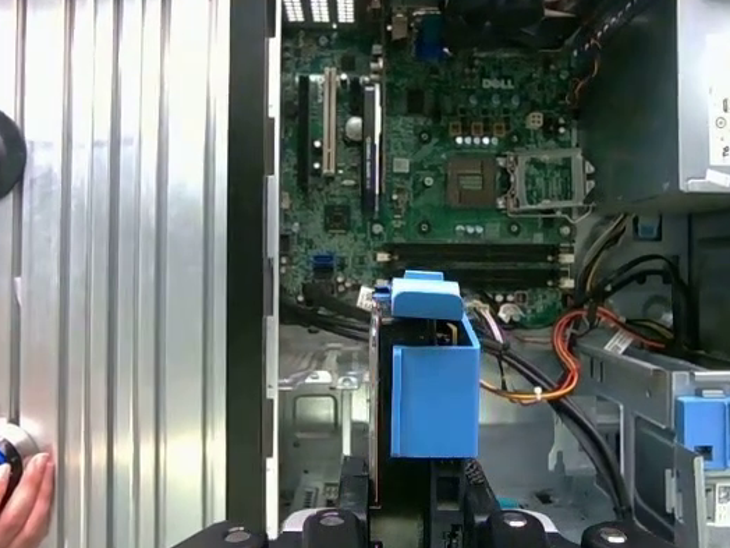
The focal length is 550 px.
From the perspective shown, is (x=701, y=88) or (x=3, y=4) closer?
(x=701, y=88)

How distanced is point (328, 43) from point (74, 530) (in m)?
0.452

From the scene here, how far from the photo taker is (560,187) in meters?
0.451

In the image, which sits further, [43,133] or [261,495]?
[43,133]

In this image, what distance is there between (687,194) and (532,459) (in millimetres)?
259

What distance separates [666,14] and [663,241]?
0.672ft

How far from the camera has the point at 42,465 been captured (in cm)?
45.1

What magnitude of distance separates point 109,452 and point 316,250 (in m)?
0.241

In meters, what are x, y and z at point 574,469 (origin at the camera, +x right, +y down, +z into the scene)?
(0.158, 0.147, 0.412)

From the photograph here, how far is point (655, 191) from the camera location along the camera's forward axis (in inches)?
13.31

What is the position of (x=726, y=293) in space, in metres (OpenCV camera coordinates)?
(0.278, 0.015, 0.411)

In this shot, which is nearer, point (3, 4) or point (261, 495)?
point (261, 495)

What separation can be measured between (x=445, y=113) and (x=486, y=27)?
0.296 feet

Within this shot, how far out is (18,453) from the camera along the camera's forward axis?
17.58 inches

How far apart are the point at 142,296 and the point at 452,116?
296 millimetres

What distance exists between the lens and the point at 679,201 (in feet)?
1.192

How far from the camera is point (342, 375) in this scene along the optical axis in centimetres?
31.6

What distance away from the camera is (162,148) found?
0.463 meters

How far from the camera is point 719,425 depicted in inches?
11.81

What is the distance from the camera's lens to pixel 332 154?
1.426 feet

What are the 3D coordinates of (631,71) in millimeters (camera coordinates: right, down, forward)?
(183, -139, 366)

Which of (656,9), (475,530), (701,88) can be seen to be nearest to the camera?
(475,530)

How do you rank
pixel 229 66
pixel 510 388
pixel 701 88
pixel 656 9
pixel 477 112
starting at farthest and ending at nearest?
pixel 477 112
pixel 510 388
pixel 656 9
pixel 701 88
pixel 229 66
